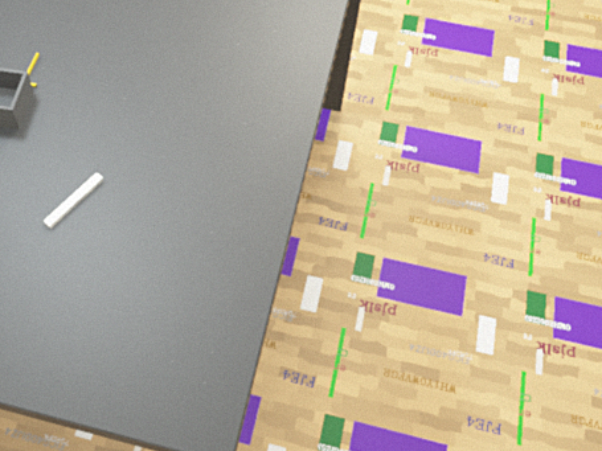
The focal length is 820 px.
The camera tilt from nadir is 29 degrees.
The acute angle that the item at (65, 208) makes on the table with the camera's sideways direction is 53 degrees.
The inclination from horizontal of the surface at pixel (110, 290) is 0 degrees.
